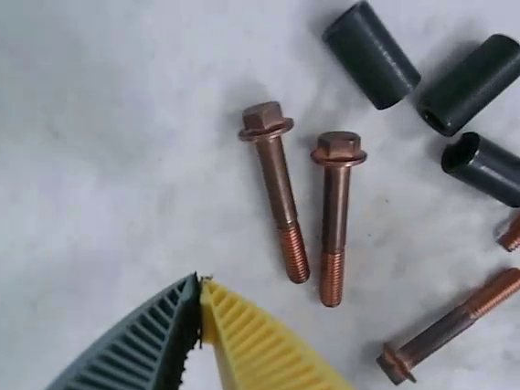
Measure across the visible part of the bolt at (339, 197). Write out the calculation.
Physical size ~ 7.5 cm
Edges: (339, 131), (339, 303)
Size in pixels = 303 - 131 = 172 px
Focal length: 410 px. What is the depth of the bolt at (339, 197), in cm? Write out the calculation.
Depth = focal length * physical size / size in pixels = 410 * 7.5 / 172 = 17.9 cm
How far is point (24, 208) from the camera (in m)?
0.166
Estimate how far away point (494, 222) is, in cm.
18.3
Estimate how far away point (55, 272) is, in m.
0.174
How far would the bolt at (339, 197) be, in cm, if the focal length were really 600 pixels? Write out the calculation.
Depth = focal length * physical size / size in pixels = 600 * 7.5 / 172 = 26.2 cm
